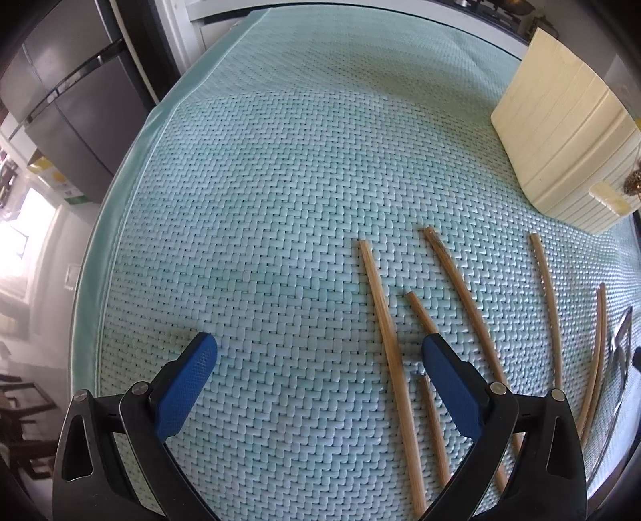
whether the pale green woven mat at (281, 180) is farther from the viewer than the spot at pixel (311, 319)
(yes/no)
Yes
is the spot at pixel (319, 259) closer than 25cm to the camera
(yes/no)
Yes
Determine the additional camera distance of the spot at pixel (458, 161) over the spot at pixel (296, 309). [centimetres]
3.0cm, approximately.
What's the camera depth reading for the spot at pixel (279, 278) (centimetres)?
That's 11.9cm.
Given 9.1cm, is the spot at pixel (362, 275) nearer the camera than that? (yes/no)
No
